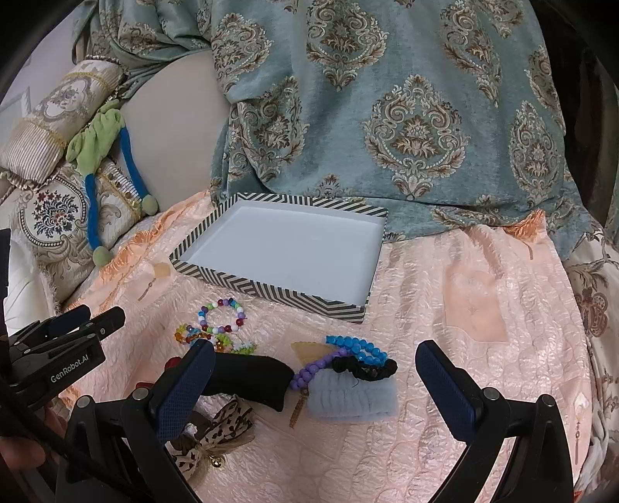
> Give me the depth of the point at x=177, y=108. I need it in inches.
18.9 in
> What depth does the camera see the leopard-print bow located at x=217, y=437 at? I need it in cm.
17.5 cm
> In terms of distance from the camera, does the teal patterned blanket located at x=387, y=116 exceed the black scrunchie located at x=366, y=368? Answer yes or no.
Yes
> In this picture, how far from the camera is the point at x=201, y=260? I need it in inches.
15.6 in
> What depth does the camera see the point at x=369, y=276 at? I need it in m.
0.337 m
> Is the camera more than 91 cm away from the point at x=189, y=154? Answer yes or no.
No
